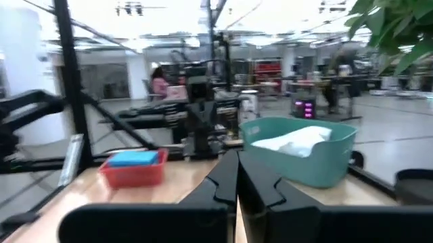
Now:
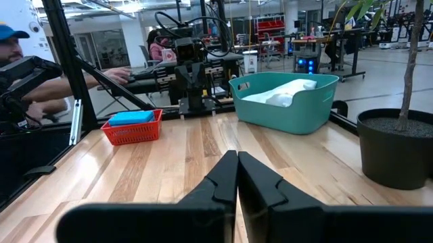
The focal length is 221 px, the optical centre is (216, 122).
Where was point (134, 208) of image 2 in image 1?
on the gripper
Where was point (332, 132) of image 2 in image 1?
[351, 185]
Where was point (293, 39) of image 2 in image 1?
[290, 82]
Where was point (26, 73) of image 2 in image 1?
[28, 105]
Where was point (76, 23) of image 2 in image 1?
[84, 55]
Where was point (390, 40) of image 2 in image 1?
[380, 88]
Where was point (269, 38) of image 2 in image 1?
[267, 80]
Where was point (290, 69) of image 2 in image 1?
[288, 109]
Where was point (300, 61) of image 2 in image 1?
[298, 103]
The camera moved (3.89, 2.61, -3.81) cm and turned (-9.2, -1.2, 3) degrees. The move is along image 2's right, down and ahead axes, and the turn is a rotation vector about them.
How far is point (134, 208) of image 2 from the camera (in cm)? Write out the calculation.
In image 1: it moves with the camera, so can't triangulate
Depth by eye ≈ 3.7 cm
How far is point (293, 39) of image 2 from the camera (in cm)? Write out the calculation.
In image 1: (290, 82)
Lens distortion: small
Corrected for the turn = (290, 82) rotated by (9.2, 1.2, -3) degrees = (295, 39)
Shift in x = 295 - 293 = 2 px, too small to triangulate
Depth by eye ≈ 501.6 cm
